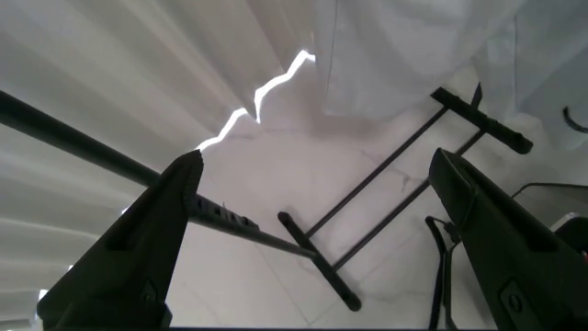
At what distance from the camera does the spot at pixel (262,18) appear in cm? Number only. 106.0
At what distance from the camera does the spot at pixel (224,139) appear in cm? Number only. 131.7
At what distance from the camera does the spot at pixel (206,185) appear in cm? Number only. 124.9
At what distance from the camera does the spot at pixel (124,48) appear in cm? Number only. 86.2
